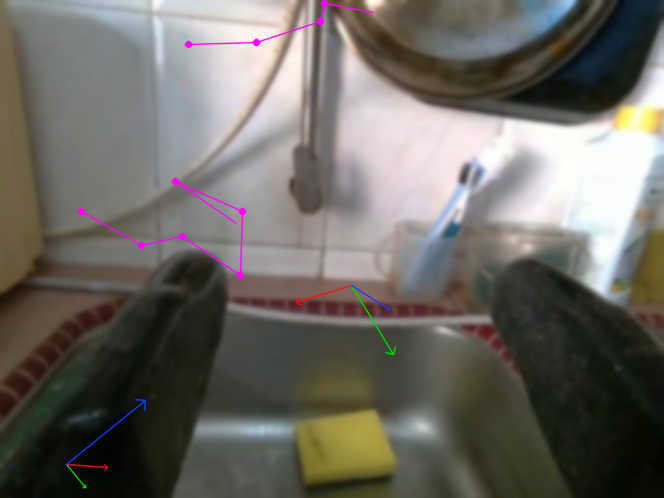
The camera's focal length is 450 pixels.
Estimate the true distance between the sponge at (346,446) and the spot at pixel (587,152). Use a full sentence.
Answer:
From the sponge at (346,446) to the spot at pixel (587,152) it is 393 mm.
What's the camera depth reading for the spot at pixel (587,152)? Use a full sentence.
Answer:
The distance from the camera to the spot at pixel (587,152) is 467 mm.
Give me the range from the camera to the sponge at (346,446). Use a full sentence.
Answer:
The sponge at (346,446) sits 457 mm from the camera.
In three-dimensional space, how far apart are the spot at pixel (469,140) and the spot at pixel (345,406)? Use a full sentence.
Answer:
As the crow flies, the spot at pixel (469,140) to the spot at pixel (345,406) is 327 mm.
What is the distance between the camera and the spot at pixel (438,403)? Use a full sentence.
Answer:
The depth of the spot at pixel (438,403) is 484 mm.
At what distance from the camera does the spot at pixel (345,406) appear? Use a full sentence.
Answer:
The distance from the camera to the spot at pixel (345,406) is 505 mm.
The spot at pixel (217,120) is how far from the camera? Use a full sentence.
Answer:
Looking through the camera, the spot at pixel (217,120) is about 465 mm away.
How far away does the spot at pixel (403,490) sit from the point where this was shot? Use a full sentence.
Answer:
The depth of the spot at pixel (403,490) is 443 mm.
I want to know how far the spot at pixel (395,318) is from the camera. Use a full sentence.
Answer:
The distance from the camera to the spot at pixel (395,318) is 458 mm.
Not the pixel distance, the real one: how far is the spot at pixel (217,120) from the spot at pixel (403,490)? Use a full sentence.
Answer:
The spot at pixel (217,120) and the spot at pixel (403,490) sit about 418 mm from each other.
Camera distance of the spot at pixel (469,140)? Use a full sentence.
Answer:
From the viewpoint of this photo, the spot at pixel (469,140) is 498 mm away.
